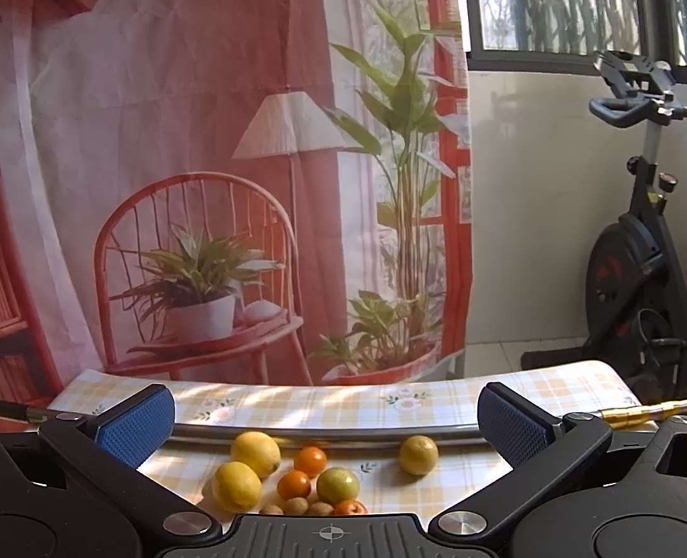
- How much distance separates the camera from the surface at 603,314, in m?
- 1.33 m.
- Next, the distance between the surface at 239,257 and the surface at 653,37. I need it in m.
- 1.68 m.
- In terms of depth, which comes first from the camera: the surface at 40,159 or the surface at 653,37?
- The surface at 40,159.
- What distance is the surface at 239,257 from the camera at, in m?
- 0.91 m.
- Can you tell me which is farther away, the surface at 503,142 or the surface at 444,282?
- The surface at 503,142.
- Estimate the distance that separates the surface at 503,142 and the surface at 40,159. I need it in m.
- 1.34 m.
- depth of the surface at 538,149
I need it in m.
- 1.44 m.
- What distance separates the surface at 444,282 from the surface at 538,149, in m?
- 0.65 m.
